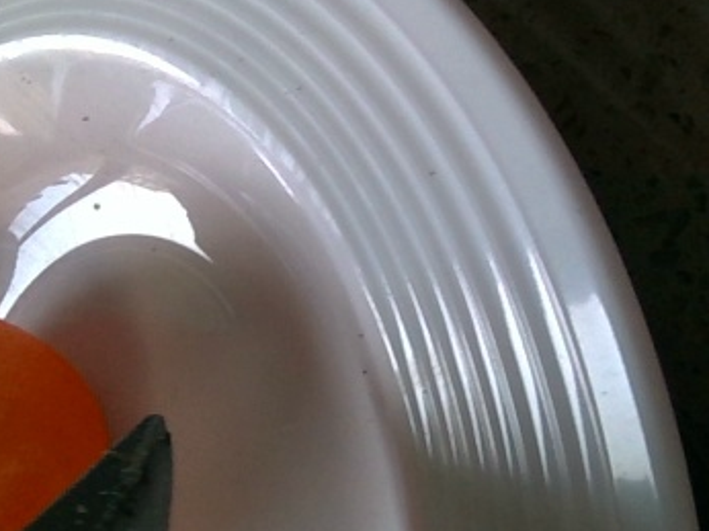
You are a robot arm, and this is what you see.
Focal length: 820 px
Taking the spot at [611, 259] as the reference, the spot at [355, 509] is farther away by 38 mm.
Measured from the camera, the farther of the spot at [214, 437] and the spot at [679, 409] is the spot at [214, 437].
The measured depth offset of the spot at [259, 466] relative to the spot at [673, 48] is 23 mm.
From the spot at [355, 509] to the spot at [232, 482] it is 25 mm.
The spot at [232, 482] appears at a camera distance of 128 mm.
